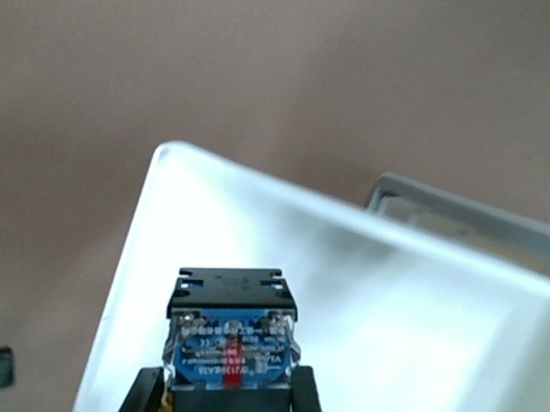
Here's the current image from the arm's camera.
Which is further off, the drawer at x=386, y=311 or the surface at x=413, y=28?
The surface at x=413, y=28

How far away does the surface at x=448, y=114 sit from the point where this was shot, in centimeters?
45.1 cm

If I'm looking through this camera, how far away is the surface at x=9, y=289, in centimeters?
43.9 cm

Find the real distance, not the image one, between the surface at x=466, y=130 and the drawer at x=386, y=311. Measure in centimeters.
28.2 cm

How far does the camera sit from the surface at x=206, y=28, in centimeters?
41.2 cm

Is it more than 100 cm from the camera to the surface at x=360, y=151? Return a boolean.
False

